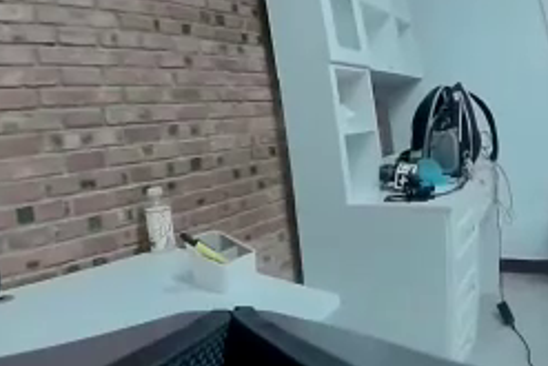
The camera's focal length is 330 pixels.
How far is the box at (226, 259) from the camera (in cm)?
63.0
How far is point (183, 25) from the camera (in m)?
1.112
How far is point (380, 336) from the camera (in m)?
1.043
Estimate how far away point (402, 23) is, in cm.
171.3
